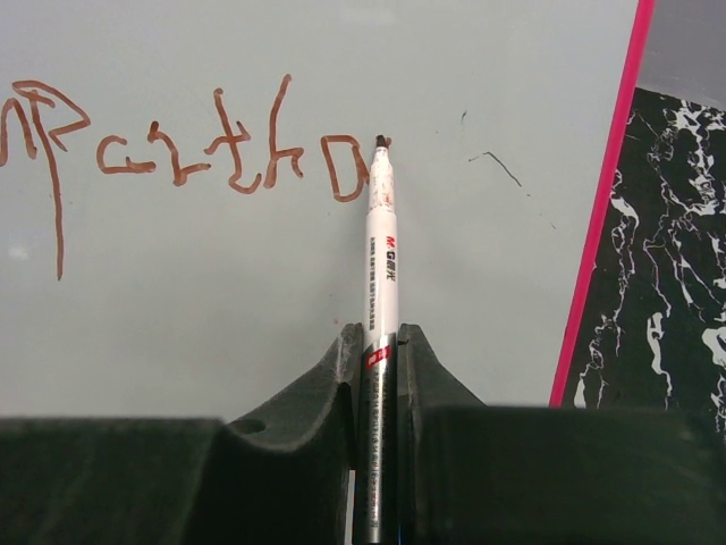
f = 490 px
depth offset point column 14, row 414 relative to point column 582, row 27:
0.06 metres
depth offset point column 187, row 278 relative to point column 506, row 64:
0.03 metres
estimated depth of point column 480, row 91:
0.17 metres
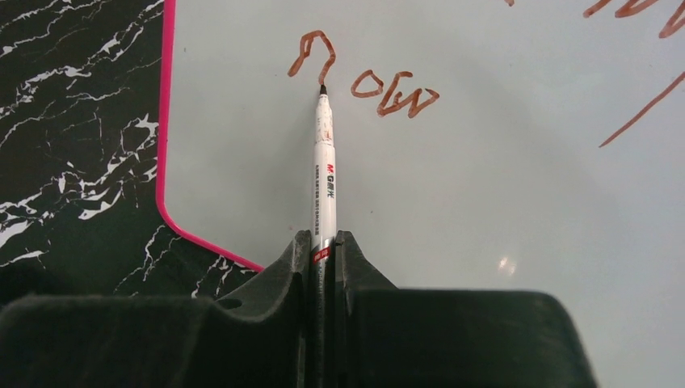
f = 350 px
depth offset point column 129, row 272 relative to point column 220, row 18:
0.09 metres
depth offset point column 233, row 175 relative to point column 359, row 79:
0.04 metres
estimated depth of point column 460, row 239:
0.19 metres
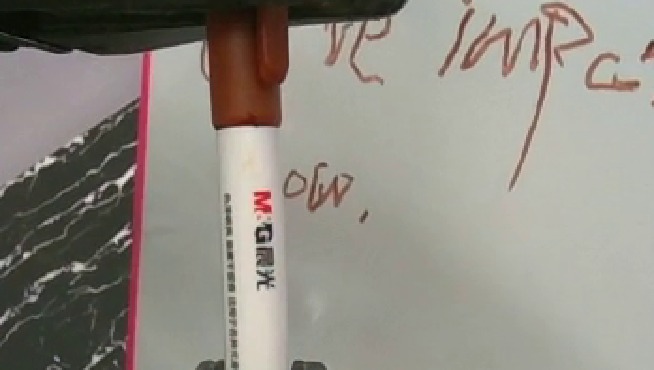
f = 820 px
depth offset point column 70, row 171 relative to point column 365, row 91:
0.34 metres
depth offset point column 446, row 318 relative to point column 136, row 0:
0.22 metres
estimated depth of point column 136, row 290:
0.45 metres
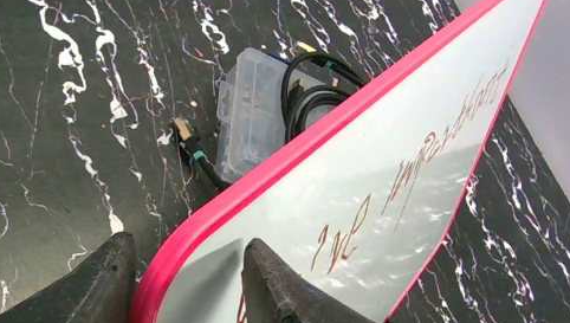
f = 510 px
depth offset point column 426, row 285 relative to point column 127, row 161:
0.16 metres
depth offset point column 390, row 37 relative to point column 388, row 140:
0.53 metres
estimated depth of point column 239, row 122:
0.47 metres
